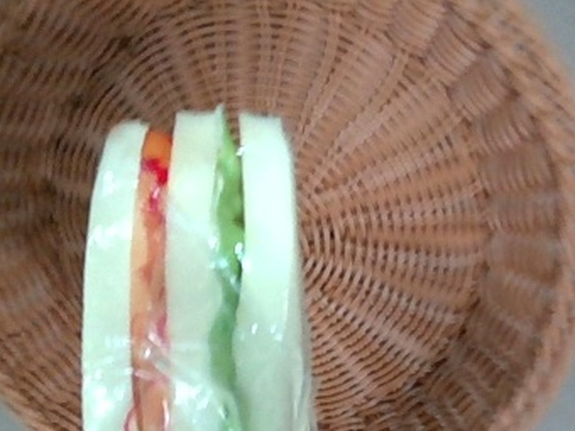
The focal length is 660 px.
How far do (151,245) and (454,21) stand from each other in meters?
0.18

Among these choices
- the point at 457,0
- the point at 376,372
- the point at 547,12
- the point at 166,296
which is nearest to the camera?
the point at 166,296

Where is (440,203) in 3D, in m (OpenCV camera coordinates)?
(0.072, -0.005, 0.308)

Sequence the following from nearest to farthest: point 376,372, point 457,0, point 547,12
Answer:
1. point 457,0
2. point 547,12
3. point 376,372

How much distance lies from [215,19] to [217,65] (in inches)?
0.78

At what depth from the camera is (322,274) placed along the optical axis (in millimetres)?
324

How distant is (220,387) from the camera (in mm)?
123

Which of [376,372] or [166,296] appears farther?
[376,372]

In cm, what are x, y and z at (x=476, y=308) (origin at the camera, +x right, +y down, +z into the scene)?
(9.2, 4.5, 31.5)

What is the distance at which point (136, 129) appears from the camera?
5.46 inches

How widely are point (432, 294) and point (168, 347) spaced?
21.6cm

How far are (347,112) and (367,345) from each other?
117 mm

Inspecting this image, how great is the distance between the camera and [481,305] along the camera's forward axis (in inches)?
12.31

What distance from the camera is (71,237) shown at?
338mm

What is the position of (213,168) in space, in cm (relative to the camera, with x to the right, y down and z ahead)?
(-1.5, -0.9, 13.2)

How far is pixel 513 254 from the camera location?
29.4 centimetres

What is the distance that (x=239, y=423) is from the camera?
123 millimetres

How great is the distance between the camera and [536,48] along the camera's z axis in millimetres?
250

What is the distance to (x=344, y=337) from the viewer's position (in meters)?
0.33

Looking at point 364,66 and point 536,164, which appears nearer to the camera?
point 536,164

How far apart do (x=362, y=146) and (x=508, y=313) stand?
4.01 inches

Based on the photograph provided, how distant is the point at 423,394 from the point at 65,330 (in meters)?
0.19

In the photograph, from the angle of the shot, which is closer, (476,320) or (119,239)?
(119,239)
